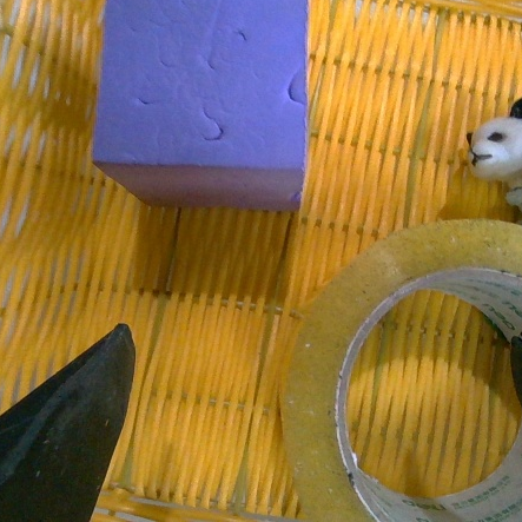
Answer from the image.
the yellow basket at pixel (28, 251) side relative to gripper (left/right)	left
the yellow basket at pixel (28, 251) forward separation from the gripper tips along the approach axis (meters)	0.06
